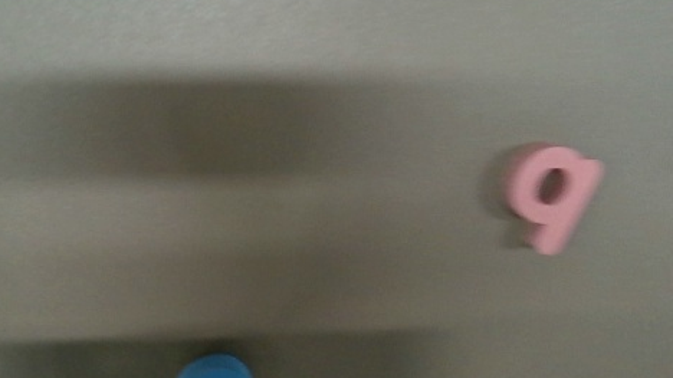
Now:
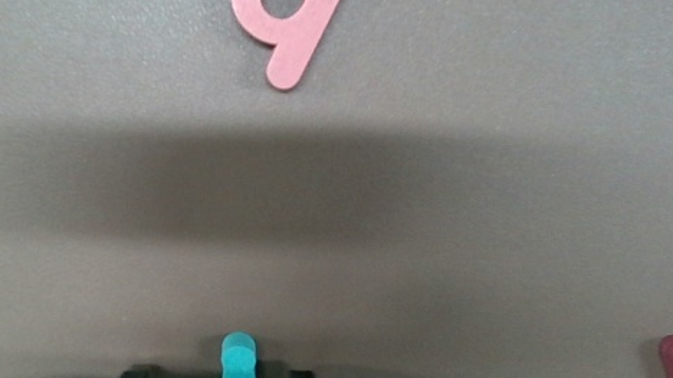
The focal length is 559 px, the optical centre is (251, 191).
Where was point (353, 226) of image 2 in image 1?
[583, 341]
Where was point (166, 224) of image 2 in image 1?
[441, 356]
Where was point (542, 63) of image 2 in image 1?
out of view
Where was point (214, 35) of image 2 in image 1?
[487, 213]
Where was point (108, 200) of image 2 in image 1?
[398, 343]
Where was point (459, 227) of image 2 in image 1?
[664, 333]
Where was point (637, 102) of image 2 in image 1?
out of view
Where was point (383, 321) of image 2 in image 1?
out of view
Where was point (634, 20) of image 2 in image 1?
out of view
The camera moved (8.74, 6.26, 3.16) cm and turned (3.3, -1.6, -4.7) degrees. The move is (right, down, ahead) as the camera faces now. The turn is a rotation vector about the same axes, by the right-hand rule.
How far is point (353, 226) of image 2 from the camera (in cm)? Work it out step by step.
Same point in image 1: (583, 341)
Lens distortion: small
Corrected for the turn = (583, 341) rotated by (-3.3, 1.6, 4.7) degrees = (596, 408)
Shift in x = 596 - 353 = 243 px
Pixels from centre = 596 - 251 = 345 px
Depth = (focal length * move right - pixels from centre * move ahead) / shift = (559 * 8.74 - 345 * 3.16) / 243 = (4885.66 - 1090.2) / 243 = 3795.46 / 243 = 15.6 cm
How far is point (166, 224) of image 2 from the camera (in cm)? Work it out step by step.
Same point in image 1: (441, 356)
Lens distortion: small
Corrected for the turn = (441, 356) rotated by (-3.3, 1.6, 4.7) degrees = (447, 410)
Shift in x = 447 - 166 = 281 px
Pixels from centre = 447 - 251 = 196 px
Depth = (focal length * move right - pixels from centre * move ahead) / shift = (559 * 8.74 - 196 * 3.16) / 281 = (4885.66 - 619.36) / 281 = 4266.3 / 281 = 15.2 cm
